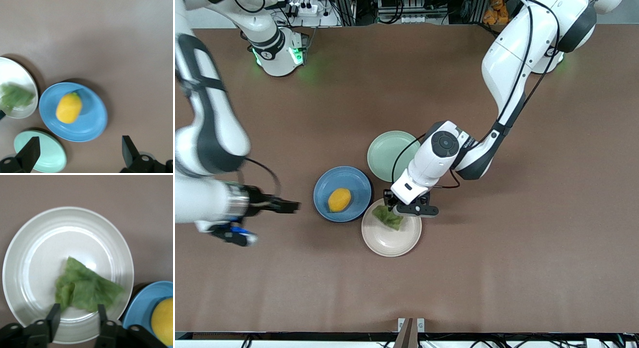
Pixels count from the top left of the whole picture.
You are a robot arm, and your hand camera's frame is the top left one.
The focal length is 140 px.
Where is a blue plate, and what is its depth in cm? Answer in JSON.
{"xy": [89, 119], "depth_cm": 41.1}
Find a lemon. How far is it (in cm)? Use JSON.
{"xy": [69, 108], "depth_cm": 33.5}
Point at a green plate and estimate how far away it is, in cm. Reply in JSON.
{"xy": [47, 155], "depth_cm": 51.4}
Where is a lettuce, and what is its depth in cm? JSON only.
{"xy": [16, 96], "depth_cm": 42.7}
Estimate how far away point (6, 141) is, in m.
0.557
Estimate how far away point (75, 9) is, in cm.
31.6
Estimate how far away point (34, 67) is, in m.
0.399
